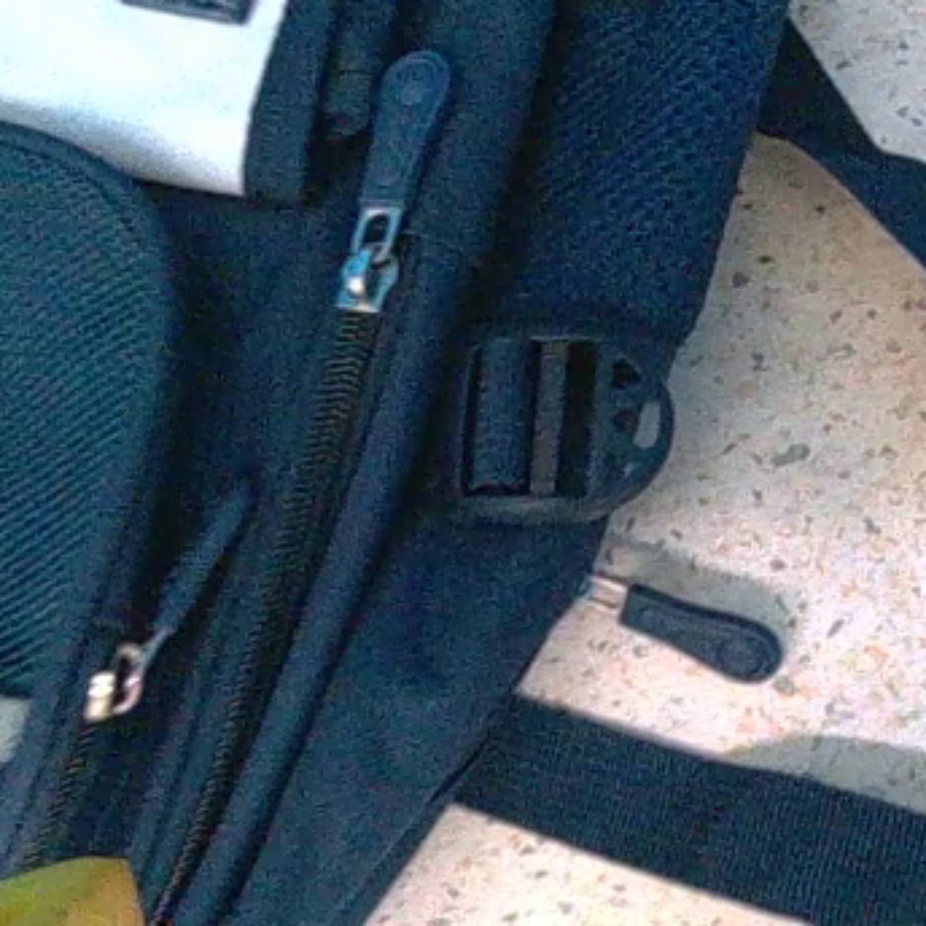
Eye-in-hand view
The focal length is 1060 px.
Gripper stays still; the black webbing strap located at (x=736, y=822) moves. Left or right in the image to align? Answer: Left
The black plastic buckle located at (x=561, y=418): which way does the black webbing strap located at (x=736, y=822) have to move to get there, right or left? Answer: Left
Would a 5.1 cm forward shift leave the gripper's fingertips short of the black webbing strap located at (x=736, y=822)? Answer: Yes
The black webbing strap located at (x=736, y=822) remains still. In the picture, must the black plastic buckle located at (x=561, y=418) travel down or up to get to it? Answer: Down
